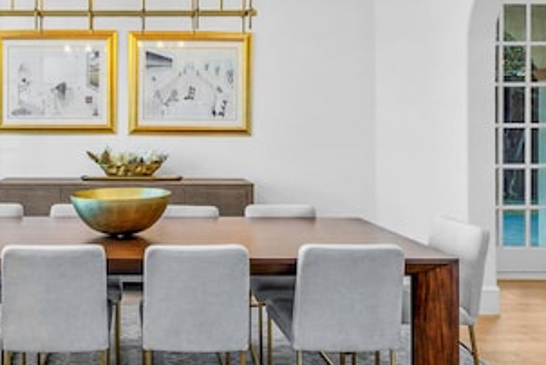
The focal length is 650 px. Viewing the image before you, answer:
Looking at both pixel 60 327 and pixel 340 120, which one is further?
pixel 340 120

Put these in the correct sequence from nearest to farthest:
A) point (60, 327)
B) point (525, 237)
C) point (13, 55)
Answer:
point (60, 327) < point (13, 55) < point (525, 237)

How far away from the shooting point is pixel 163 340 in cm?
254

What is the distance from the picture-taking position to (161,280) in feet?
8.12

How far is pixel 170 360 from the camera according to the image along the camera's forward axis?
11.6 ft

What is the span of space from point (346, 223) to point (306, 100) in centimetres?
197

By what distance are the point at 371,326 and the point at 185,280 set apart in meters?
0.75

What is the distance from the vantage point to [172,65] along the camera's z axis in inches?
202

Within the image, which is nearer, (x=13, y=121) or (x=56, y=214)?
(x=56, y=214)

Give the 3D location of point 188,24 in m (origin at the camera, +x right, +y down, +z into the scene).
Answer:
(-0.68, -1.28, 5.11)

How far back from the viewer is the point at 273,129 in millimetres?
5312

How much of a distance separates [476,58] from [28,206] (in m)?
3.33

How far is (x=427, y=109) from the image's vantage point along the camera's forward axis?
511cm

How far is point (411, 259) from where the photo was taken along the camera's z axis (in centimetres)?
275

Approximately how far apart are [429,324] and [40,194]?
2.97 meters

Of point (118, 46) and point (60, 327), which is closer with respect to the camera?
point (60, 327)

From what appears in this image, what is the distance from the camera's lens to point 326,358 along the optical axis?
3649 millimetres

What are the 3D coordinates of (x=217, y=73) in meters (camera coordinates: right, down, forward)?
(-0.45, -0.89, 5.20)

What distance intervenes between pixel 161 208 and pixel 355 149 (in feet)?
9.12

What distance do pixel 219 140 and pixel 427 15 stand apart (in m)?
1.85

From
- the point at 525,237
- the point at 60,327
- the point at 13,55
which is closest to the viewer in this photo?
the point at 60,327

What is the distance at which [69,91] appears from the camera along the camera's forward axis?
4.99 metres

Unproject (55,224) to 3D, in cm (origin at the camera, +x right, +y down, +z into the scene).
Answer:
(-112, 22, 324)
